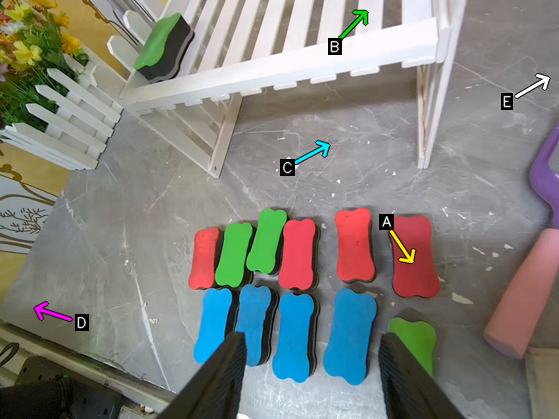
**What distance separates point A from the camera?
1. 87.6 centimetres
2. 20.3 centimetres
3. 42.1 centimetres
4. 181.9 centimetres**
2. 20.3 centimetres

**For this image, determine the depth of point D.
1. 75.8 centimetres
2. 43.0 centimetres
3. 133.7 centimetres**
2. 43.0 centimetres

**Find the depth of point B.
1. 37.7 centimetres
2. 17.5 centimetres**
2. 17.5 centimetres

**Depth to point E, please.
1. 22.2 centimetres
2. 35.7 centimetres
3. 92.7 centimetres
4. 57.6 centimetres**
1. 22.2 centimetres

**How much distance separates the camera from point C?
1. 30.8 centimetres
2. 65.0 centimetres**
1. 30.8 centimetres

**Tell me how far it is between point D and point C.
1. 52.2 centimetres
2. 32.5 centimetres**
1. 52.2 centimetres

